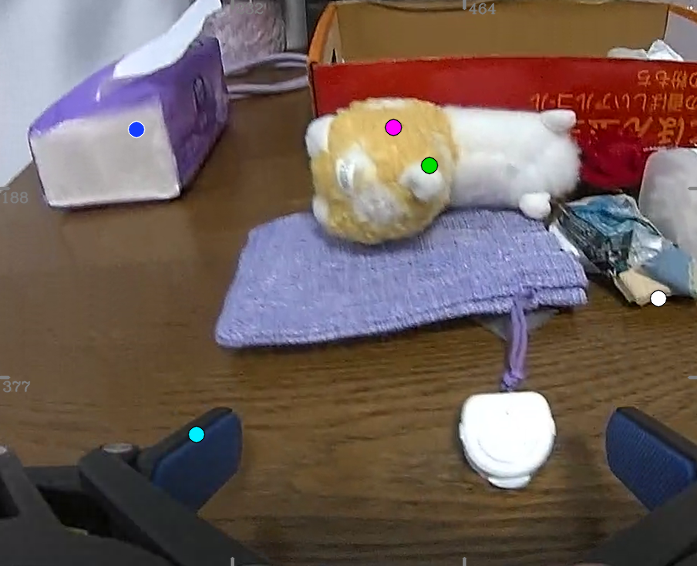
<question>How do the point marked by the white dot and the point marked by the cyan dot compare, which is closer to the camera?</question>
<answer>point marked by the cyan dot</answer>
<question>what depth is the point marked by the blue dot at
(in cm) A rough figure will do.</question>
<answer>31</answer>
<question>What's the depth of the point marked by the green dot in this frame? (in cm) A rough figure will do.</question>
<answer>20</answer>
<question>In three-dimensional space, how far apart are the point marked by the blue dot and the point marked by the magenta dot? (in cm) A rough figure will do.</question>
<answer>17</answer>
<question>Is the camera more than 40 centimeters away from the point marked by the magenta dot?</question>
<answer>no</answer>
